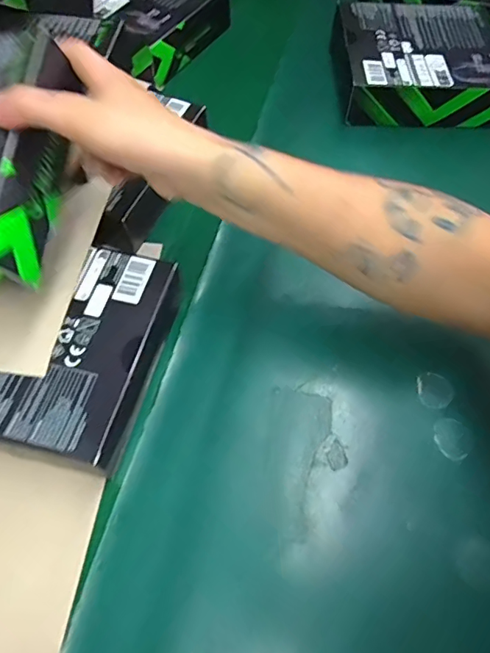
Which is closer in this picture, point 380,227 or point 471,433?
point 380,227

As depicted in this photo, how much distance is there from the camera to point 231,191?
0.31 metres

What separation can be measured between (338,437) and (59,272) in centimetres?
24.9

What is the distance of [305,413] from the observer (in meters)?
0.39

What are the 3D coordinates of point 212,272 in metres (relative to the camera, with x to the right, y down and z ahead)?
(-0.028, -0.049, 0.440)

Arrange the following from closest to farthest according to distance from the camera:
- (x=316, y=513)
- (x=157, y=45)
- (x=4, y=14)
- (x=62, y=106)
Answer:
1. (x=62, y=106)
2. (x=316, y=513)
3. (x=4, y=14)
4. (x=157, y=45)

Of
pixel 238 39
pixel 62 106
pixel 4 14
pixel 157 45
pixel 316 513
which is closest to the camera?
pixel 62 106

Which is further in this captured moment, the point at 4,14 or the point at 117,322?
the point at 4,14

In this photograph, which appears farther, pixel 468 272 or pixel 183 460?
pixel 183 460

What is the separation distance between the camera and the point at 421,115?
510mm

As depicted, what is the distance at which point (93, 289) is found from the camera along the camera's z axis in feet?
1.27

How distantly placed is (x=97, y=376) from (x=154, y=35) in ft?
1.26

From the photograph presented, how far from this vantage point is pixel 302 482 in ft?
1.23

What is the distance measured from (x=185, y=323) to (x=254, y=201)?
0.471 ft

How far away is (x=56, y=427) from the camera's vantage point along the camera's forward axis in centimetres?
34.1

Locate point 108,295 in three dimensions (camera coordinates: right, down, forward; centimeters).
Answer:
(-10.2, -2.5, 38.2)

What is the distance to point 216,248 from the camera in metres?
0.44

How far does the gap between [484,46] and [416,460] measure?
17.72 inches

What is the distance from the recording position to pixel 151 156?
0.30 metres

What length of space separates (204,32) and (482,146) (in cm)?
35.8

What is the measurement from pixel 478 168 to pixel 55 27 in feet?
1.57

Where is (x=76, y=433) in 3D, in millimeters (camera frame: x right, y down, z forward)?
(-108, 67, 339)

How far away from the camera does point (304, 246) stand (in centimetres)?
33.1
